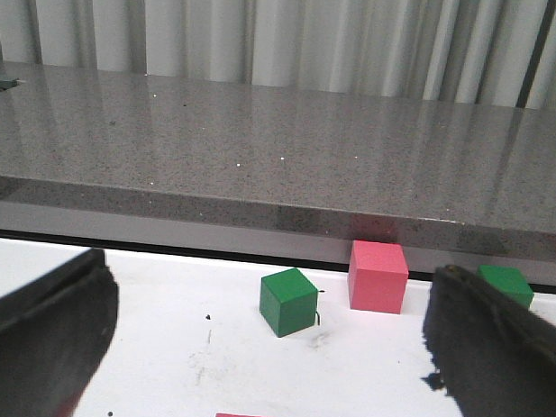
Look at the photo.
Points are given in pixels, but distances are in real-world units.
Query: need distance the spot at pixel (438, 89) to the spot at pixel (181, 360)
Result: 946 mm
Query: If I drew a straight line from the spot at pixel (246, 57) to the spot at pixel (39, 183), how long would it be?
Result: 717 mm
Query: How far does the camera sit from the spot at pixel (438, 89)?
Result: 1116 mm
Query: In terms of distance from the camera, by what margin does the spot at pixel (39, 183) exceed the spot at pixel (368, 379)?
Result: 134 mm
